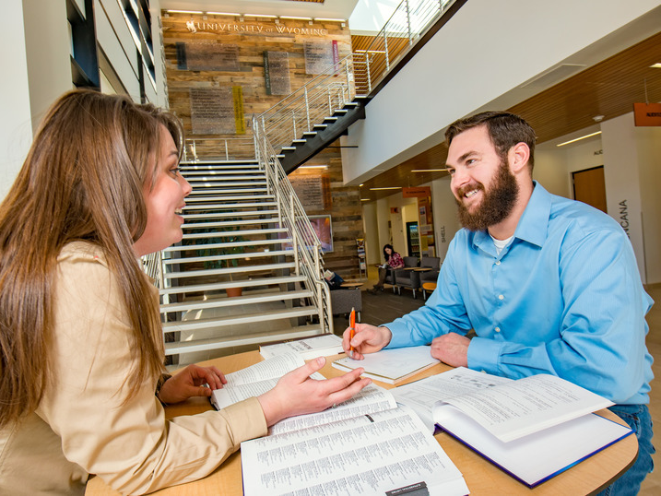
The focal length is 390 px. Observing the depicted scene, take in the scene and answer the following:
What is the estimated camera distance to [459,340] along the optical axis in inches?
47.1

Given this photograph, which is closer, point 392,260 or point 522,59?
point 522,59

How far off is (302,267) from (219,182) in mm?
3415

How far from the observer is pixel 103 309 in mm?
614

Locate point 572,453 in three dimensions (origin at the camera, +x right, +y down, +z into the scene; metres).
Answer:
(0.42, 0.35, 0.68)

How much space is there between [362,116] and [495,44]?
13.7 ft

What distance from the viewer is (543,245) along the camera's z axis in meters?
1.22

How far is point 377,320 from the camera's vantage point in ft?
20.4

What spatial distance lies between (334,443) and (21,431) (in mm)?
539

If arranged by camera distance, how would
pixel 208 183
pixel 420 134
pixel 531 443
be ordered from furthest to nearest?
pixel 208 183 > pixel 420 134 > pixel 531 443

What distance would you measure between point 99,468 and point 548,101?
6333 mm

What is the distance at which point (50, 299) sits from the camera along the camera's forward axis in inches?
23.5

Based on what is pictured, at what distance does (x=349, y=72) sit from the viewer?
9.13 m

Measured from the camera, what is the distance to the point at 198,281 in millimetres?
10010

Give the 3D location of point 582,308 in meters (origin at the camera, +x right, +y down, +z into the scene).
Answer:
(0.66, 0.16, 1.03)

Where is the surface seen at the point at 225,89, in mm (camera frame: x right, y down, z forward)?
(-2728, -4101, 10063)

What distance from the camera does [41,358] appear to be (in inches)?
22.9

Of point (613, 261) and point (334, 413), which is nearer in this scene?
point (334, 413)

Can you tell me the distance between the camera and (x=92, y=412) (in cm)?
59

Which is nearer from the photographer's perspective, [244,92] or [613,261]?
[613,261]

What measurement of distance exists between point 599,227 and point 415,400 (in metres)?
0.73

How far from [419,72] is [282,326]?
174 inches

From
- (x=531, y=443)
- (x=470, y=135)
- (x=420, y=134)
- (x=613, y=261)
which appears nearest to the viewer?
(x=531, y=443)
